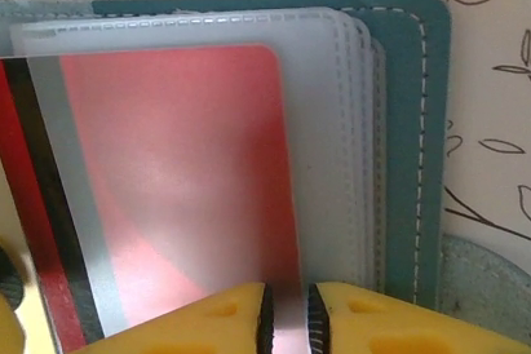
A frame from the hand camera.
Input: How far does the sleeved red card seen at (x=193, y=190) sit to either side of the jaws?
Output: Looks like 0.7 in to the left.
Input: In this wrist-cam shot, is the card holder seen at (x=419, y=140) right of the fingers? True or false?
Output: True
